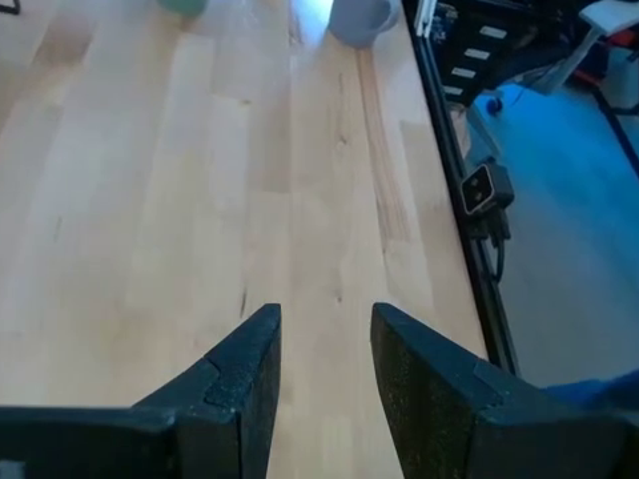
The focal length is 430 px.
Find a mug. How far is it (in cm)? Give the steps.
Position in the image: (362, 19)
Edge pixels: (329, 23), (394, 23)
Span in pixels = 394 - 329 = 65 px
Real span ≈ 9.1 cm
Depth = focal length * real span / span in pixels = 430 * 9.1 / 65 = 60.2 cm
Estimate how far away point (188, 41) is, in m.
0.532
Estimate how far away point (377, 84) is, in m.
0.575
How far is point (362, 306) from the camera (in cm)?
40.4
